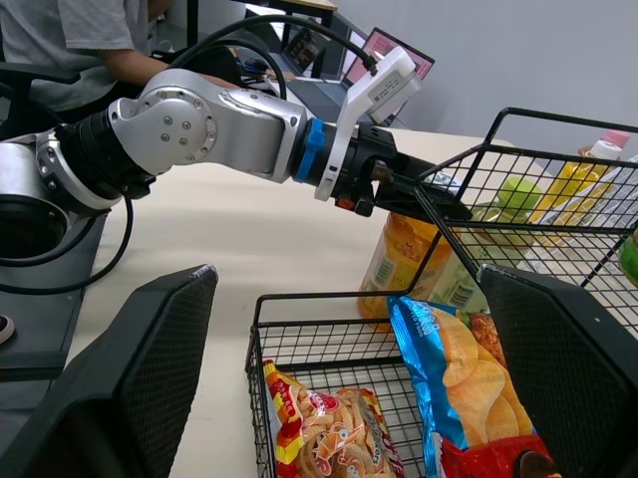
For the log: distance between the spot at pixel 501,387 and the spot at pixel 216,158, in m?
0.26 meters

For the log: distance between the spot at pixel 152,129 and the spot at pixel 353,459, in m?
0.25 meters

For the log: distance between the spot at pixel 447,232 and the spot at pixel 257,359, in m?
0.15 meters

